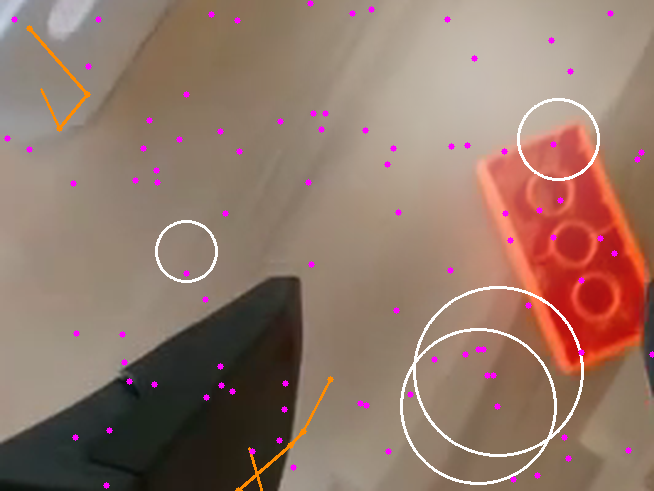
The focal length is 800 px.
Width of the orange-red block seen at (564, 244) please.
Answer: About 0.034 m
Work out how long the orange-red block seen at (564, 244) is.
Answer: About 0.065 m
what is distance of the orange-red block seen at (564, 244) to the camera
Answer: About 0.226 m
